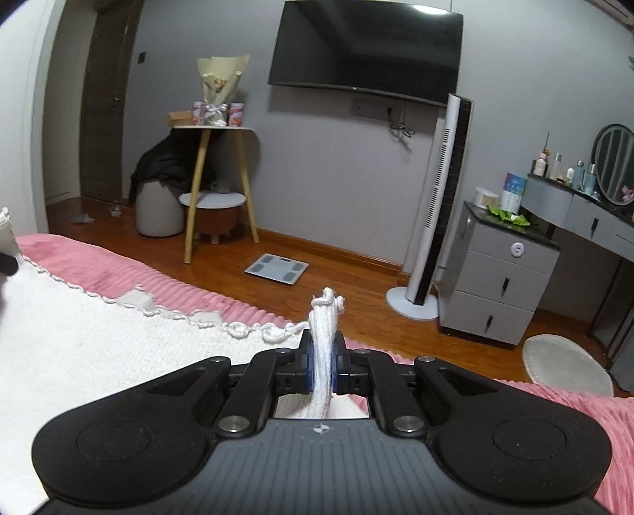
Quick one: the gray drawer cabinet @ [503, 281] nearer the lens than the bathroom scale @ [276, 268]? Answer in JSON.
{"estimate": true}
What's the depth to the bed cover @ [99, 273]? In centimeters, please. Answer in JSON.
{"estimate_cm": 36.4}
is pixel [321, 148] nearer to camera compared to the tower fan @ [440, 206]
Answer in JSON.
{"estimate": false}
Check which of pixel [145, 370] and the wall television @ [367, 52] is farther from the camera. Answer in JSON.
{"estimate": "wall television @ [367, 52]"}
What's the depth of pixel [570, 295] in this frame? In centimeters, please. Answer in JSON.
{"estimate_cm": 128.3}
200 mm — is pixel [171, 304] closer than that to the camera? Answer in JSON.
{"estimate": false}
